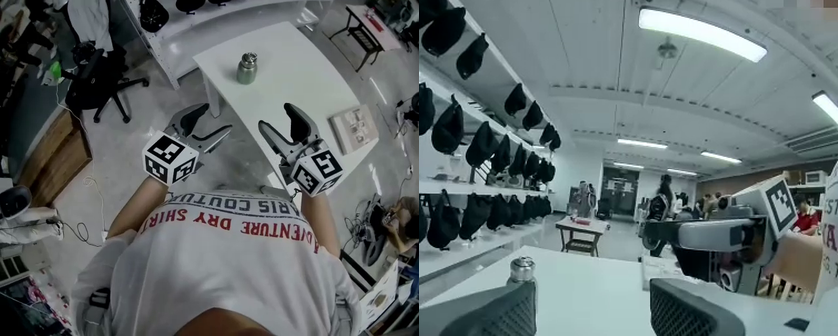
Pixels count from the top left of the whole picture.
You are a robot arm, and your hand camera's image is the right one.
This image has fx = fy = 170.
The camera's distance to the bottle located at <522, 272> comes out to 0.25 m.
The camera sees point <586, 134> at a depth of 4.51 m.
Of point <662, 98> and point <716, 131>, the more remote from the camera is point <716, 131>.
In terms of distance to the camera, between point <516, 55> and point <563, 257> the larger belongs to point <516, 55>.
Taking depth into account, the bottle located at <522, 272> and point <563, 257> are 0.45 m apart.
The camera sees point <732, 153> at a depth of 4.60 m.
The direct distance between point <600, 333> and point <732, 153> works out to 5.35 m.
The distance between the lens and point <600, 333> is 0.25 m.
